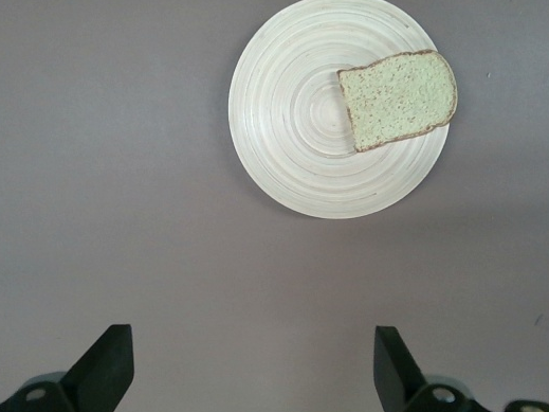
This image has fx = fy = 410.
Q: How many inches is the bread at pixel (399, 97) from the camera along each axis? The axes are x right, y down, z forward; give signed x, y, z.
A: 6.3, -5.1, 21.6
